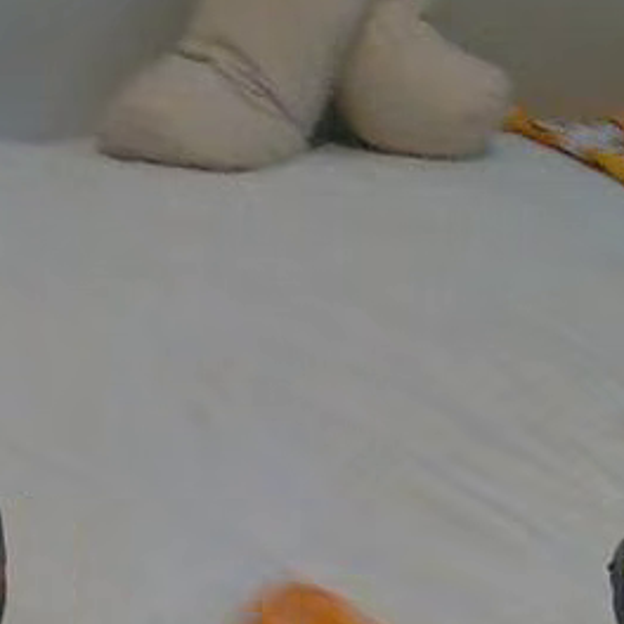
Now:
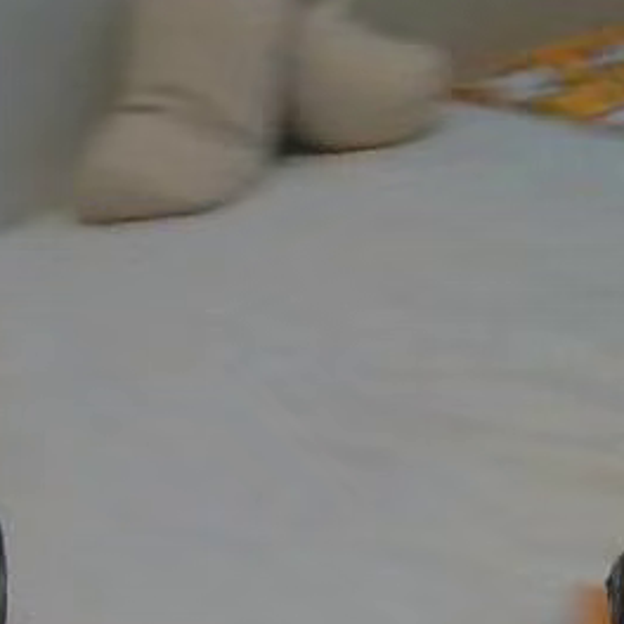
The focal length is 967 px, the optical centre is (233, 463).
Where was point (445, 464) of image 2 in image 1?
[281, 442]
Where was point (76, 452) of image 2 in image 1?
out of view
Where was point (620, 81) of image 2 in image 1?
out of view
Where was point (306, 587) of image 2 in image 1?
[78, 509]
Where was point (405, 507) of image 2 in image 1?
[218, 467]
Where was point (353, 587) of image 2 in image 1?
[120, 521]
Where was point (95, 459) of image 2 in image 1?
out of view
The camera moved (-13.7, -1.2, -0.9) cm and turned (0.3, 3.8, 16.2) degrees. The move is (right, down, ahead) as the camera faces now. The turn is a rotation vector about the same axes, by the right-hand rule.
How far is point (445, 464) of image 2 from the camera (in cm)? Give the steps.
Match in image 1: (281, 442)
Lens distortion: small
Without the rotation = (281, 442) rotated by (-0.3, -3.8, -16.2) degrees = (211, 443)
Disparity in x = 211 − 445 = -234 px
Pixels from centre = 211 − 233 = -22 px
Depth = (focal length × move right − pixels from centre × move ahead) ÷ disparity = (967 × (-13.7) − (-22) × (-0.9)) ÷ (-234) = (-13247.9 − 19.8) ÷ (-234) = -13267.7 ÷ (-234) = 56.7 cm
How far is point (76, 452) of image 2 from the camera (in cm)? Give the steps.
Match in image 1: out of view, so can't triangulate
Depth ≈ 64.5 cm
